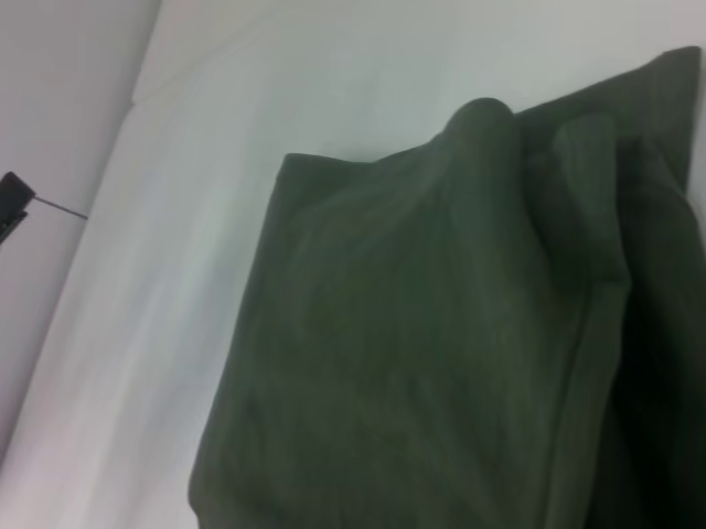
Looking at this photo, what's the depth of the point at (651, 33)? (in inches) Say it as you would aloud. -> eleven inches
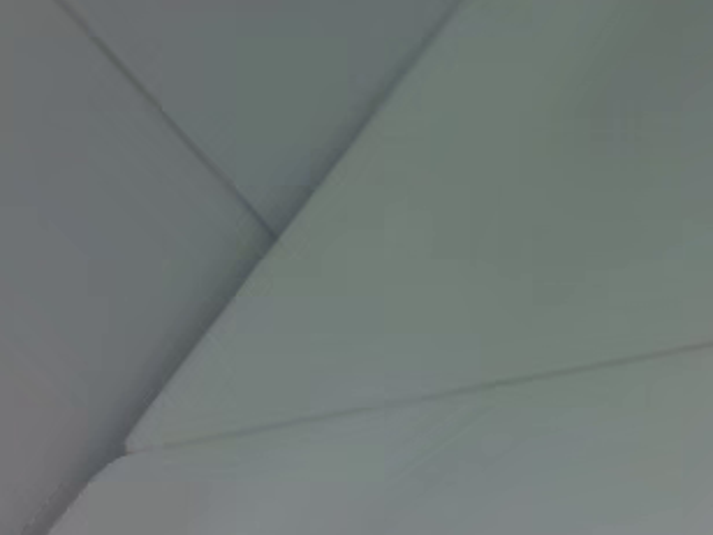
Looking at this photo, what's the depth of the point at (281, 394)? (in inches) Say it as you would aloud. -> thirty-five inches
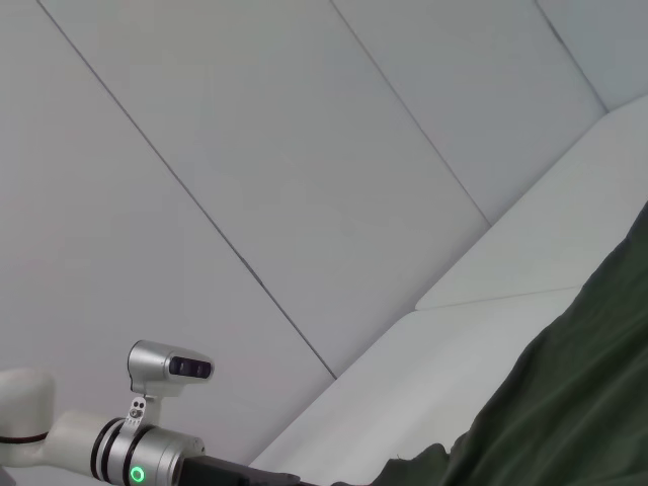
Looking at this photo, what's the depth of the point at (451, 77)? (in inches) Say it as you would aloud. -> forty-three inches
